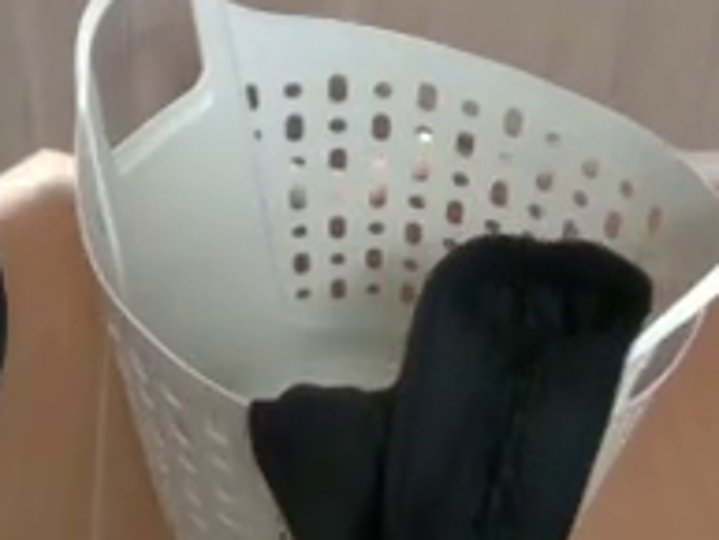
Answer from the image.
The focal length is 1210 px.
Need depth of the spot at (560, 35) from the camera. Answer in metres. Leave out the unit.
1.204

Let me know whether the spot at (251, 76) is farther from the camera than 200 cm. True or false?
false

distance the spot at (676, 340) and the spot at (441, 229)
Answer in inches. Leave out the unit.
14.9

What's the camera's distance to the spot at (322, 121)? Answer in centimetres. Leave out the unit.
95.9

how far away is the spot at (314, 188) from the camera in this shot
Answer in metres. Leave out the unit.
0.995

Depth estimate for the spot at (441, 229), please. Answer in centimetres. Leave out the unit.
100.7

